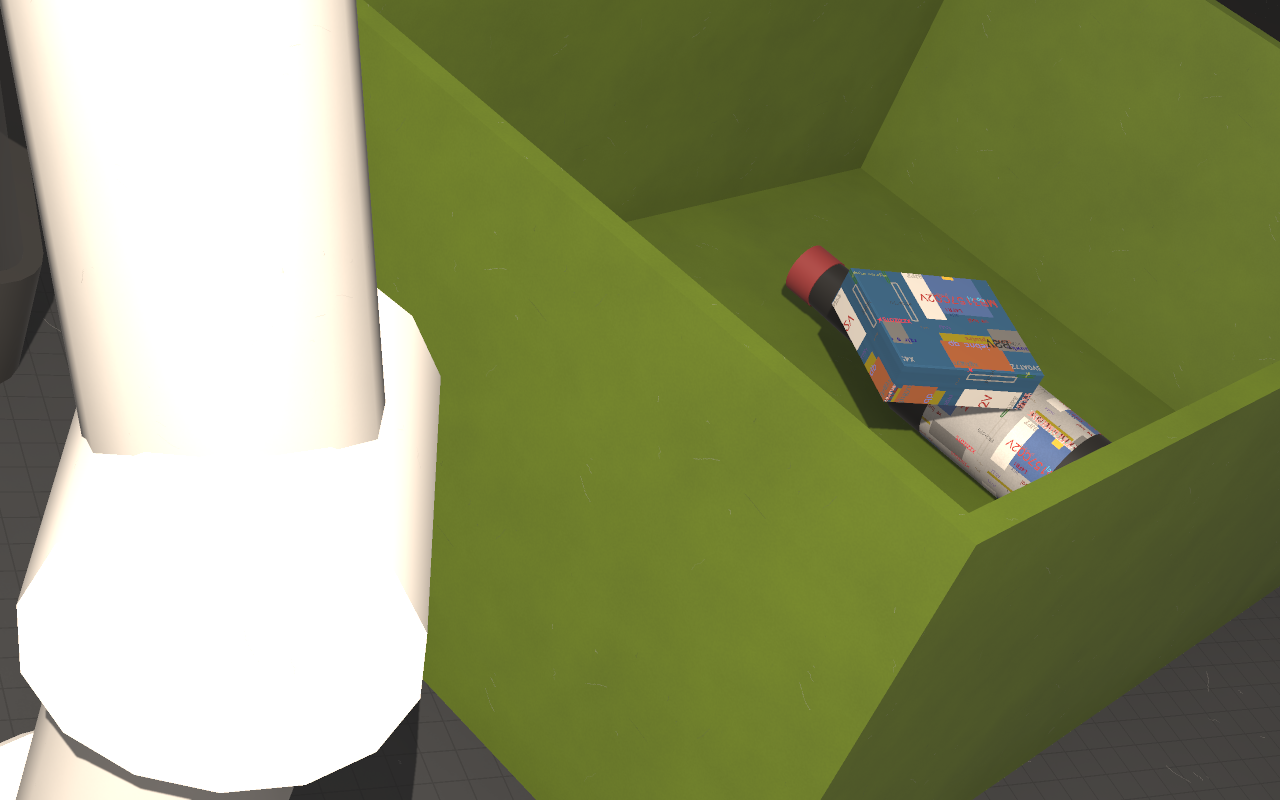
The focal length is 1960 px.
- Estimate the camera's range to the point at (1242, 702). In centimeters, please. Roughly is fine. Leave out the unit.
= 98
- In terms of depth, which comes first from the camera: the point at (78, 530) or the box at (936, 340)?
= point at (78, 530)
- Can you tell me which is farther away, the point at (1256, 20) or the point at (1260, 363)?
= point at (1256, 20)
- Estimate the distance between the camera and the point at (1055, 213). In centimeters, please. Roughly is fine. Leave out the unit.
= 122
